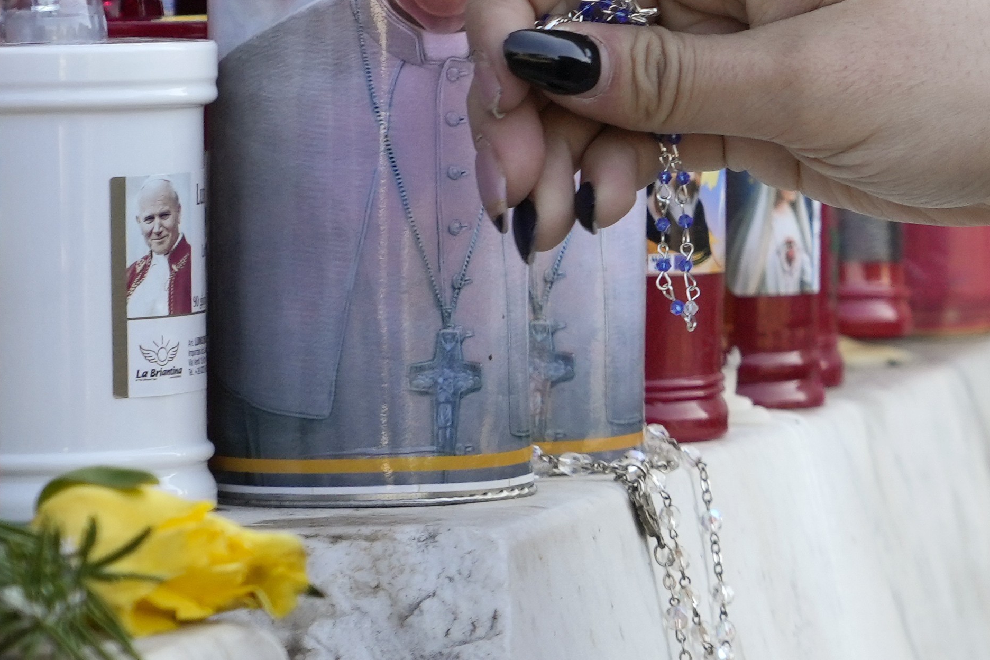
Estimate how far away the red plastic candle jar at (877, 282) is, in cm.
215.3
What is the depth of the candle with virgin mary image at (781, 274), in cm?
199.7
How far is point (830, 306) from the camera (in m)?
2.051
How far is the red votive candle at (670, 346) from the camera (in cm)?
192.9
